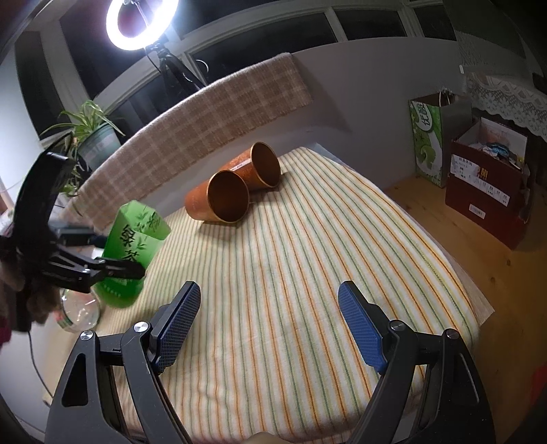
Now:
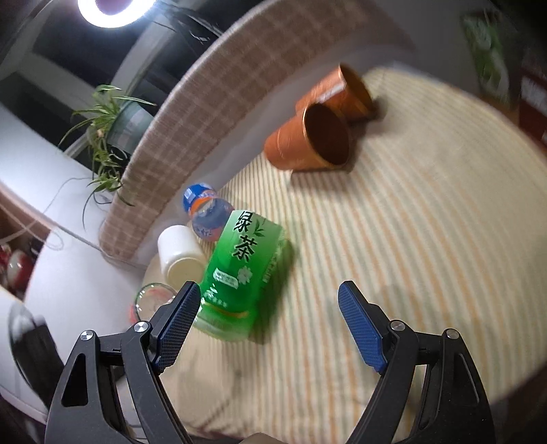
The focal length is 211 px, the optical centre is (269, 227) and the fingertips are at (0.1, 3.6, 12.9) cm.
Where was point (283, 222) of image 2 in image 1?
[183, 258]
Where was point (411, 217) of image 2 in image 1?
[263, 265]
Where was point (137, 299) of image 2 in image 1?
[63, 302]
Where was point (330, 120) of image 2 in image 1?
[233, 186]
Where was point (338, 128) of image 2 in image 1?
[238, 193]
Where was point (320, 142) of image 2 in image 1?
[218, 202]
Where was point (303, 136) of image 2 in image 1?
[205, 196]
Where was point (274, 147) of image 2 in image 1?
[190, 200]
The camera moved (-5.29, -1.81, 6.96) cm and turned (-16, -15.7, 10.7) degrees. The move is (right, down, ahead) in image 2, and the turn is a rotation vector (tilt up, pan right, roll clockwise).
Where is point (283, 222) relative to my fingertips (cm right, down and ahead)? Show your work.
In image 1: (183, 258)
Lens distortion: too large to triangulate
Depth by eye: about 23.2 cm
Right of the camera = (x - centre x) * depth / focal length = (283 - 269) * 23.2 / 211 = 1.5 cm
Down from the camera = (y - centre y) * depth / focal length = (222 - 227) * 23.2 / 211 = -0.5 cm
From the fingertips = (right, down, depth) - fingertips = (1.5, -0.5, 23.2) - (0.1, 3.6, 12.9) = (1.4, -4.1, 10.3) cm
Is that point where the fingertips would close? no
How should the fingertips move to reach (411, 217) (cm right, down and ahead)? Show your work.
In image 1: (263, 265)
Lens distortion: too large to triangulate
Depth by eye: about 13.1 cm
Right of the camera: about 10.5 cm
Down from the camera: about -0.7 cm
From the fingertips = (right, down, depth) - fingertips = (10.5, -0.7, 13.1) - (0.1, 3.6, 12.9) = (10.4, -4.3, 0.2) cm
Is that point where the fingertips would close? no
